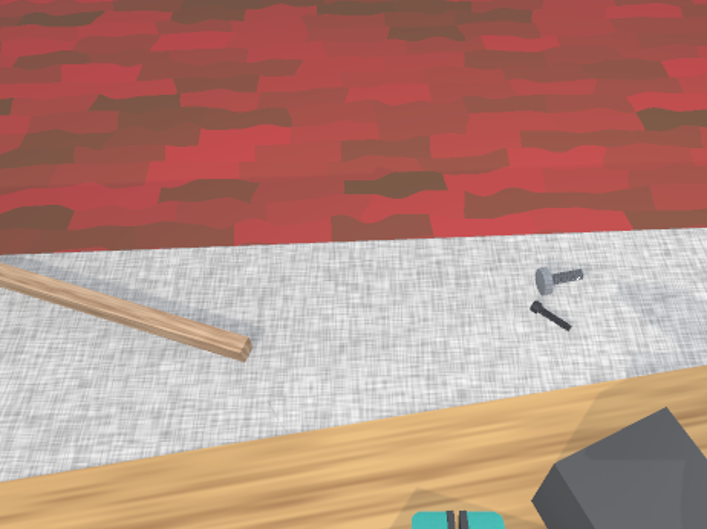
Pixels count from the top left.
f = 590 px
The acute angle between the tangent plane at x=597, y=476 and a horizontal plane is 0°.
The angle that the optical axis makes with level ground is 53°.
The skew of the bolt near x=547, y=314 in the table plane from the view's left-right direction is 44°.
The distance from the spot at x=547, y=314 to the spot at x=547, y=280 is 0.7 inches.
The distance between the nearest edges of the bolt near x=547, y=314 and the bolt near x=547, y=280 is 0.2 inches.
